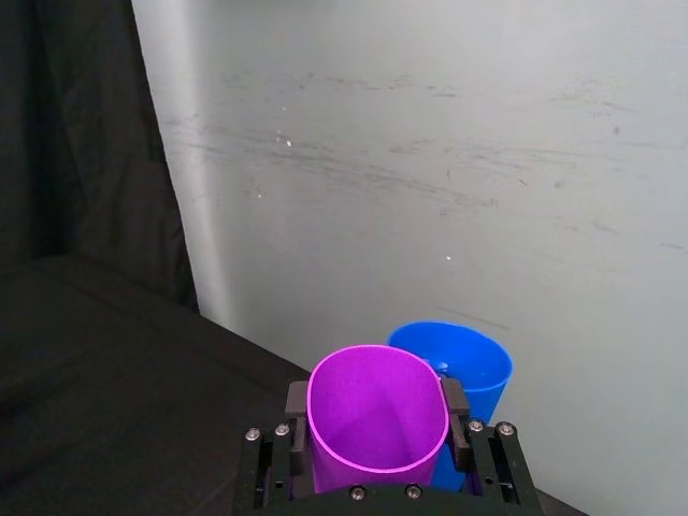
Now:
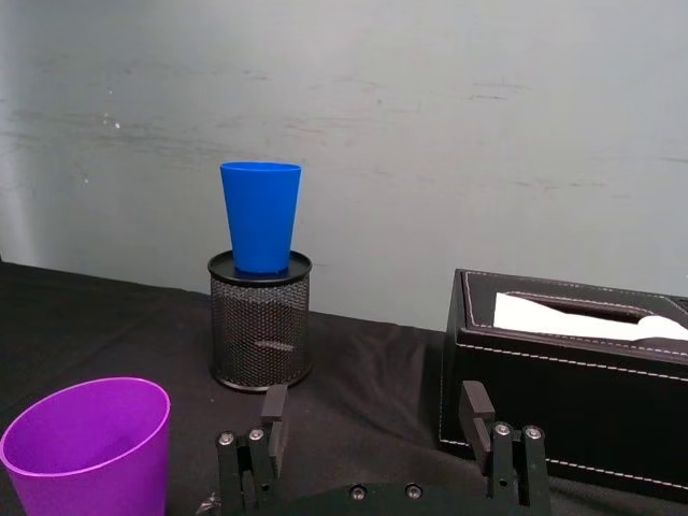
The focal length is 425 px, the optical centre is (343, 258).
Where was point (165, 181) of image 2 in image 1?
[331, 205]
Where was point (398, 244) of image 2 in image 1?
[615, 323]
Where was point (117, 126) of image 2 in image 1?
[289, 144]
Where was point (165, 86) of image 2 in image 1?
[336, 103]
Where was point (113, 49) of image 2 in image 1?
[288, 63]
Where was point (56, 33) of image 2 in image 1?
[239, 49]
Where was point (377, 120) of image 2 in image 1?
[610, 157]
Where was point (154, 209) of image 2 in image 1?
[319, 232]
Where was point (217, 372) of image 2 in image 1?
out of view
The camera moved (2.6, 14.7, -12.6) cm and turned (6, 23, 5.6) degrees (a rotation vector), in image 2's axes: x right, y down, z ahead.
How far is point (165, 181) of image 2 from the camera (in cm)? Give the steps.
Same point in image 1: (331, 205)
Lens distortion: small
Without the rotation = (331, 205) rotated by (-6, -23, -5.6) degrees = (146, 258)
Shift in y = 258 − 181 = 77 px
Pixels from centre = 258 − 258 = 0 px
Depth = (focal length × move down − pixels from centre × move ahead) / shift = (425 × 14.7 − 0 × (-12.6)) / 77 = (6247.5 − 0) / 77 = 6247.5 / 77 = 81.1 cm
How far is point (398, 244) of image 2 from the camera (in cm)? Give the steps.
Same point in image 1: (615, 323)
Lens distortion: small
Without the rotation = (615, 323) rotated by (-6, -23, -5.6) degrees = (424, 341)
Shift in y = 341 − 244 = 97 px
Pixels from centre = 341 − 258 = 83 px
Depth = (focal length × move down − pixels from centre × move ahead) / shift = (425 × 14.7 − 83 × (-12.6)) / 97 = (6247.5 − (-1045.8)) / 97 = 7293.3 / 97 = 75.2 cm
